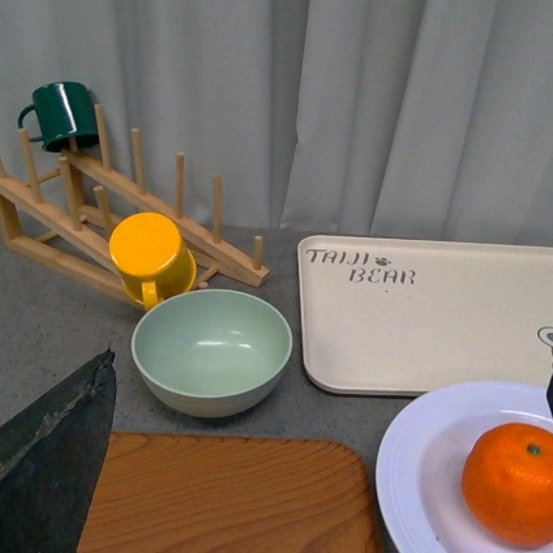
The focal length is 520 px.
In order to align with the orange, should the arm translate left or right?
It's right for the orange.
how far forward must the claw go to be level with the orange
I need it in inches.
Looks like 5.7 inches.
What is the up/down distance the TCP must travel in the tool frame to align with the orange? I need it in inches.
Approximately 8.4 inches down.
